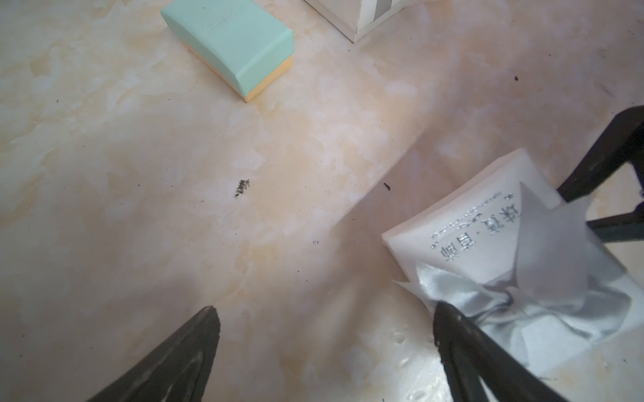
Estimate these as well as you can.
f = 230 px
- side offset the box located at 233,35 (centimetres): left by 6
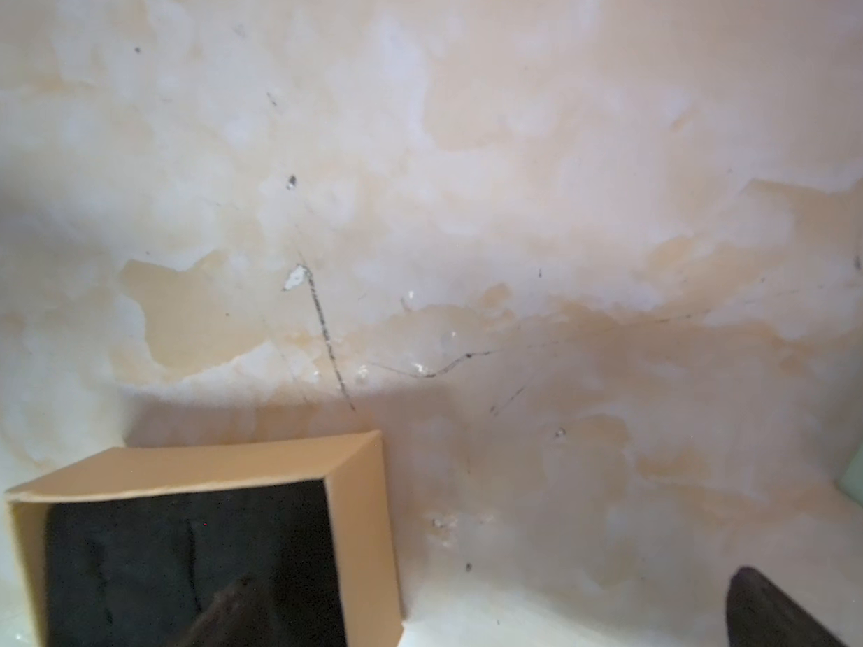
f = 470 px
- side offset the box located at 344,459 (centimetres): left by 3
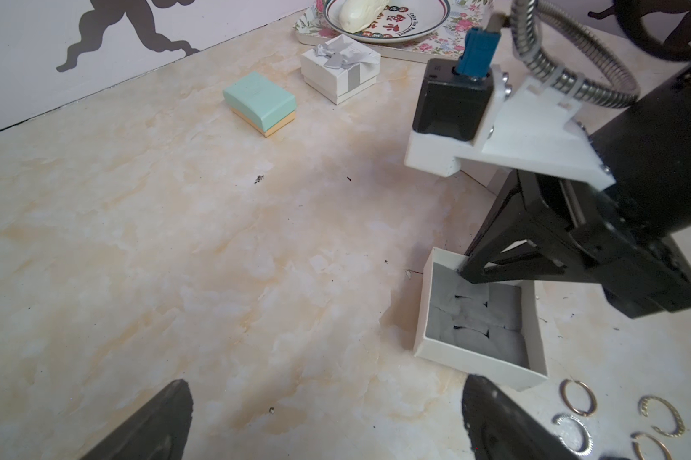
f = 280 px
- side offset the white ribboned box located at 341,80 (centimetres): right by 2
